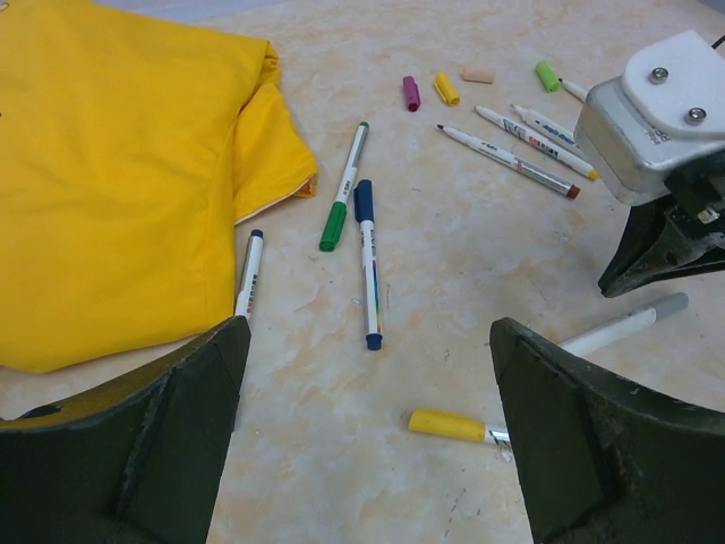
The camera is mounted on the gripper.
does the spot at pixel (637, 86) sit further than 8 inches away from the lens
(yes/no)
no

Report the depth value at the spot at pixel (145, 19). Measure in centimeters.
37.2

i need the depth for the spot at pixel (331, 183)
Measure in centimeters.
36.1

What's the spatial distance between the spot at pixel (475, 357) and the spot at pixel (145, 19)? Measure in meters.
0.383

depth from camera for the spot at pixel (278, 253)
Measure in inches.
12.6

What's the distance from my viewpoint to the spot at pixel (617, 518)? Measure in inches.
2.9

